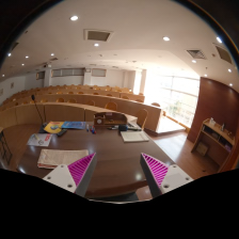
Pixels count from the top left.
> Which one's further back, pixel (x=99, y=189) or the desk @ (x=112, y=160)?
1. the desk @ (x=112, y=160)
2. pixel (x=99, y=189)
1. the desk @ (x=112, y=160)
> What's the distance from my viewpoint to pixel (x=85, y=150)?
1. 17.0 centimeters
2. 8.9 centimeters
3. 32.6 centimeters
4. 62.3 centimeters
4. 62.3 centimeters
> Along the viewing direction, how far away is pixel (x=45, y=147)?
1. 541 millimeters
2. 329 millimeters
1. 541 millimeters
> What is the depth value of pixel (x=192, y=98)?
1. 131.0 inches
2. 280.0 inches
1. 131.0 inches
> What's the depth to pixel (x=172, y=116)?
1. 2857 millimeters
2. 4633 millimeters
2. 4633 millimeters
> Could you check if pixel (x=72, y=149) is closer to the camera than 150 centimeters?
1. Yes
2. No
1. Yes
